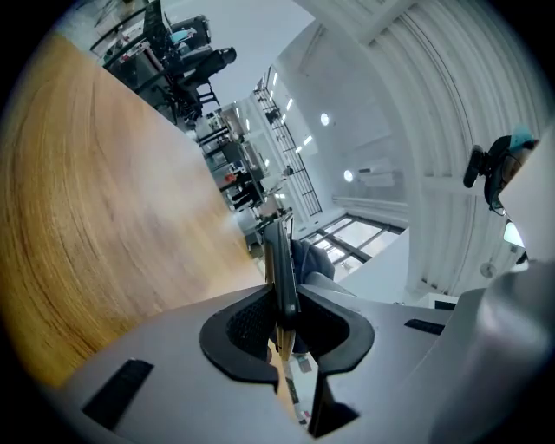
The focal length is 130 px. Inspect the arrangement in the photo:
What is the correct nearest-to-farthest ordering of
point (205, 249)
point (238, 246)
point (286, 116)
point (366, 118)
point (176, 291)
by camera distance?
point (176, 291)
point (205, 249)
point (238, 246)
point (366, 118)
point (286, 116)

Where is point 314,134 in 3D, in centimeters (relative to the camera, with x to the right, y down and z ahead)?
(166.1, -434.3, 584.9)

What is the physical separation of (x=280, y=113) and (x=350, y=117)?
3.379 metres

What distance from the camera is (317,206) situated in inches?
252.31

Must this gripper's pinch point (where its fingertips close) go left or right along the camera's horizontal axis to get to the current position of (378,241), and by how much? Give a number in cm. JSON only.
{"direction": "right", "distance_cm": 312.4}

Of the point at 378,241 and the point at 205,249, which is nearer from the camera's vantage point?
the point at 205,249

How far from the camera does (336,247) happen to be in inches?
173.94

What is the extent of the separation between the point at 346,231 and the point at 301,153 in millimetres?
4234

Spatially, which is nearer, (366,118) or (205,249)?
(205,249)

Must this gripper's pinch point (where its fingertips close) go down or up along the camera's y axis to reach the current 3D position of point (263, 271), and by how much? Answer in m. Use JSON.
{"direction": "down", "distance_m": 0.296}

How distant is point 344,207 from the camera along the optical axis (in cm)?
602.4

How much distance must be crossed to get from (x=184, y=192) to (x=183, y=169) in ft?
0.414

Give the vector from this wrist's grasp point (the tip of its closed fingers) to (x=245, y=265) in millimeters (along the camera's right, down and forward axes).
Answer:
(-183, 169, 504)

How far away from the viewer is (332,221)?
6069 mm

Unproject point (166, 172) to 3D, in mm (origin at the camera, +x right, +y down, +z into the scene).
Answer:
(-327, -138, 289)

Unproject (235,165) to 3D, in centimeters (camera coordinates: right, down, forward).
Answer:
(-163.5, -197.4, 432.5)

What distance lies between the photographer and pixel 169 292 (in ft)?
0.521

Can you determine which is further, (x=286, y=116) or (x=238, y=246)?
(x=286, y=116)

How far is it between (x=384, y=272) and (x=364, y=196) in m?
3.743

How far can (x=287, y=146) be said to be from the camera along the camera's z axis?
5.939m

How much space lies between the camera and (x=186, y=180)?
39.8 centimetres

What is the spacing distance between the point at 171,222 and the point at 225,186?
138.1 cm

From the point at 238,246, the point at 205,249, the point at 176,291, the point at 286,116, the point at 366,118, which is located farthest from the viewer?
the point at 286,116

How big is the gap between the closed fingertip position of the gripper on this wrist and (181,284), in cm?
22.2

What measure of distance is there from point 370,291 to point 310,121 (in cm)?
719.2

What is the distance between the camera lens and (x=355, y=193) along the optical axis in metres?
5.502

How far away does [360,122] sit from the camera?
3656 mm
